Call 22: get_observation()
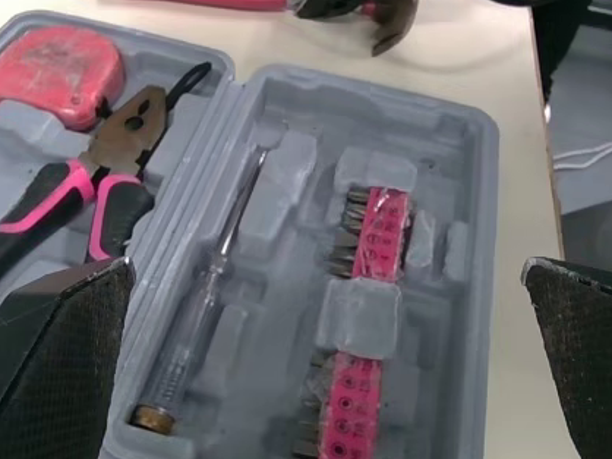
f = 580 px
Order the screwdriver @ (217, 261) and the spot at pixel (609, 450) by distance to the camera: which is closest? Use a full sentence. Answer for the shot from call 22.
Between the screwdriver @ (217, 261) and the spot at pixel (609, 450), the one closer to the camera is the spot at pixel (609, 450).
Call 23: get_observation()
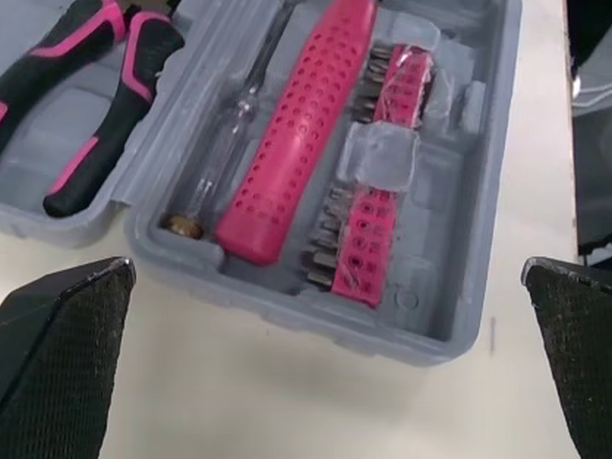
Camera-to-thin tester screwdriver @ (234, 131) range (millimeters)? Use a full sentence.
The camera sees the thin tester screwdriver @ (234, 131) at a depth of 226 millimetres.
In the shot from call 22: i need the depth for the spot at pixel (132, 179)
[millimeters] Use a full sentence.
Looking through the camera, the spot at pixel (132, 179) is about 239 millimetres away.
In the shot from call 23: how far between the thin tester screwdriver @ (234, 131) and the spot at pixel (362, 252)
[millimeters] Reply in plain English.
Straight-line distance, the thin tester screwdriver @ (234, 131) to the spot at pixel (362, 252): 71 millimetres.
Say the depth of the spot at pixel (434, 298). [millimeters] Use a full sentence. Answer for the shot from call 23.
The distance from the camera to the spot at pixel (434, 298) comes out to 208 millimetres.
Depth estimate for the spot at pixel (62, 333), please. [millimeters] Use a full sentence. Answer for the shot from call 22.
The depth of the spot at pixel (62, 333) is 70 millimetres.
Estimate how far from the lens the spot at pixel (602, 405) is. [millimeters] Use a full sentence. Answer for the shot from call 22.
The camera is separated from the spot at pixel (602, 405) by 82 millimetres.
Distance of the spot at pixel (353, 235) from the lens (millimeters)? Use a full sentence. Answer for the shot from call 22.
In camera coordinates, the spot at pixel (353, 235) has a depth of 240 millimetres.
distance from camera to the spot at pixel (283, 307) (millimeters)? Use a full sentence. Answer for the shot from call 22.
From the lens, the spot at pixel (283, 307) is about 219 millimetres away.
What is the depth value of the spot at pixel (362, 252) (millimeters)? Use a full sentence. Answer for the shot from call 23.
The distance between the lens and the spot at pixel (362, 252) is 199 millimetres.
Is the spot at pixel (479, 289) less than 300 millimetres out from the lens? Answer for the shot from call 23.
Yes
